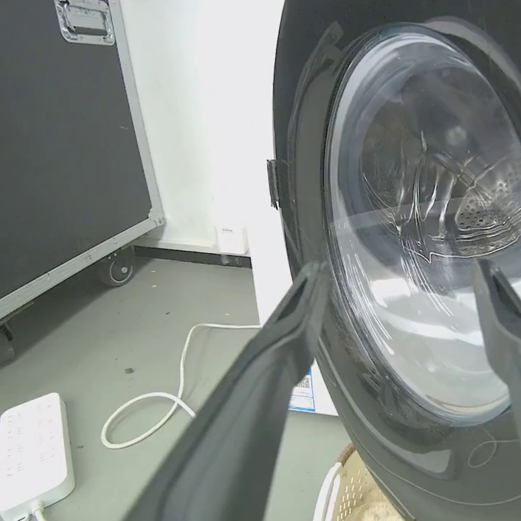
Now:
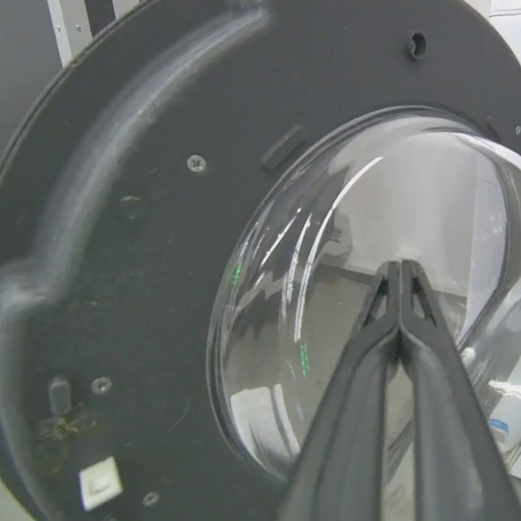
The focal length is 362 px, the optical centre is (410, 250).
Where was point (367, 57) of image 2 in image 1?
out of view
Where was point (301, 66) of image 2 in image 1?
out of view
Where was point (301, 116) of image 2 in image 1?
out of view
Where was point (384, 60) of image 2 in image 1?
out of view
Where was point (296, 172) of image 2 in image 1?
out of view
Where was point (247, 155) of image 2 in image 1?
out of view
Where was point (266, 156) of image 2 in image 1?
out of view
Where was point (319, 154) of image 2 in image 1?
out of view
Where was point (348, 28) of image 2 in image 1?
out of view
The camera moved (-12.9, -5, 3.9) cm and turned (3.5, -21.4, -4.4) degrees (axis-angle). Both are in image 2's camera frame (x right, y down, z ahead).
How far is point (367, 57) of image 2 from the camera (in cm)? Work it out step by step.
Same point in image 1: out of view, so can't triangulate
Depth ≈ 19.2 cm
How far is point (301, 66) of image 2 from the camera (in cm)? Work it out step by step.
Same point in image 1: out of view, so can't triangulate
Depth ≈ 17.1 cm
